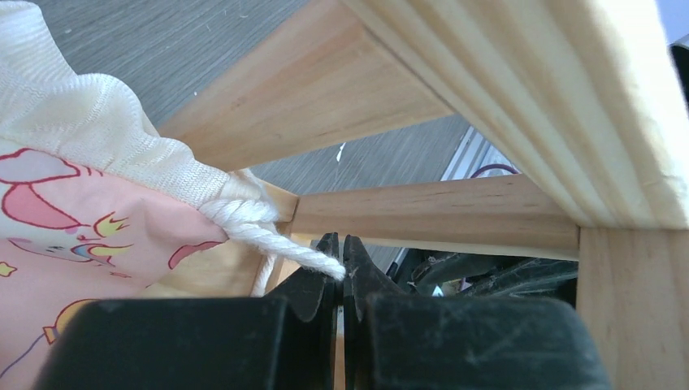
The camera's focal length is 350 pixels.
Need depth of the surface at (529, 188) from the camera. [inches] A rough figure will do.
Approx. 5 in.
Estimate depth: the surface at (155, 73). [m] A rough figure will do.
Approx. 0.28 m.
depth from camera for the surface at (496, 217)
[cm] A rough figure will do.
Approx. 12 cm.
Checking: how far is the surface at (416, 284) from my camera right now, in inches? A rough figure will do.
Approx. 18 in.
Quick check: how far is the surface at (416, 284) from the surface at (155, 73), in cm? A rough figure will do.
Approx. 37 cm.
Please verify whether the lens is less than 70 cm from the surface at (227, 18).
Yes.
